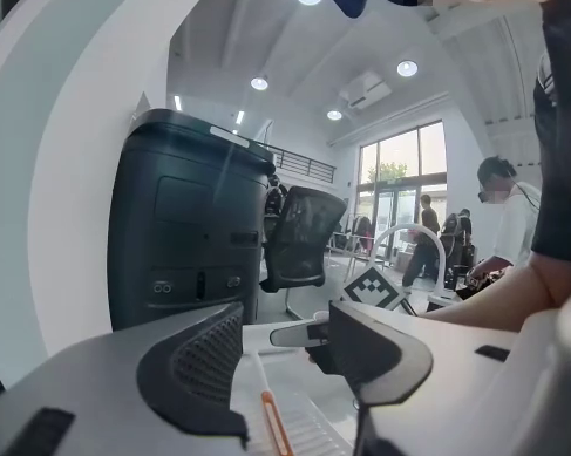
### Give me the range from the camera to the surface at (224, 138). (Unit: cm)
Looking through the camera, the surface at (224, 138) is about 48.2 cm away.

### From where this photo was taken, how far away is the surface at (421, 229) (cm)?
In camera coordinates, the surface at (421, 229) has a depth of 43.7 cm.

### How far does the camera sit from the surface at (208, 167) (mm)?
The distance between the lens and the surface at (208, 167) is 478 mm.

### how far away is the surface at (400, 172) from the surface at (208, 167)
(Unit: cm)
The real-world distance between the surface at (208, 167) and the surface at (400, 172) is approximately 574.1 cm.

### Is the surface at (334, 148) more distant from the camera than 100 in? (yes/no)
Yes.

